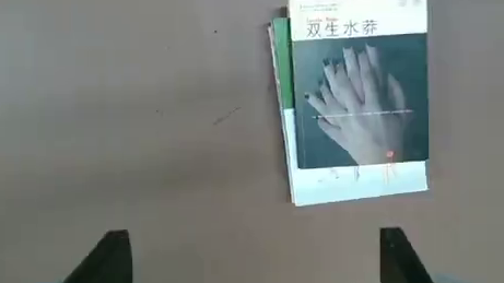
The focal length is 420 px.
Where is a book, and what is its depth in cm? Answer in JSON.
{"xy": [358, 45], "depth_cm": 51.2}
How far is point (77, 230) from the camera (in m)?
0.572
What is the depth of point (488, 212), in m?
0.598
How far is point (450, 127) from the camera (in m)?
0.586
